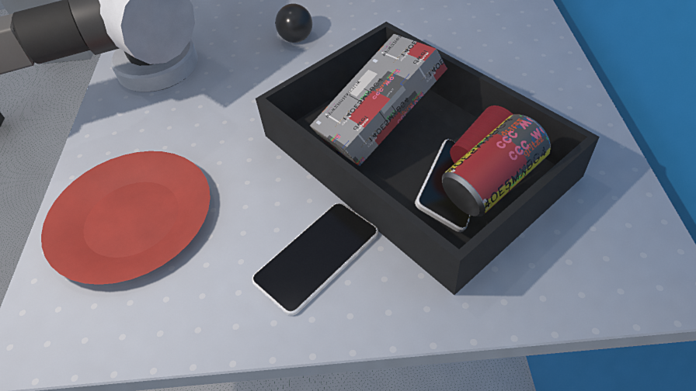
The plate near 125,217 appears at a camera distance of 72.1cm.
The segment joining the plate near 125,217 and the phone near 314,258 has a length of 27.8cm.
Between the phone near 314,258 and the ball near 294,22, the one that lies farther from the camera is the ball.
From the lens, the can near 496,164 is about 59.1cm away.
